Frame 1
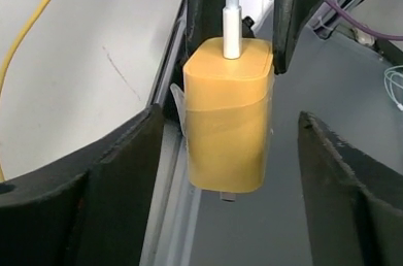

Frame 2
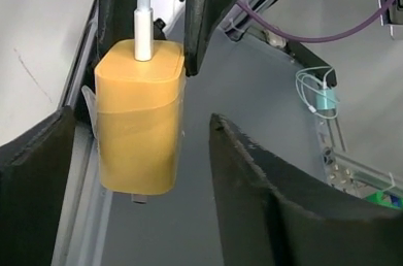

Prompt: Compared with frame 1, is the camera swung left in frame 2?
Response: No

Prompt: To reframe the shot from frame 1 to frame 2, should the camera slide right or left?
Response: Right

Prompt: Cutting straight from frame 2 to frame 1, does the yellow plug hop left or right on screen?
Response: Right

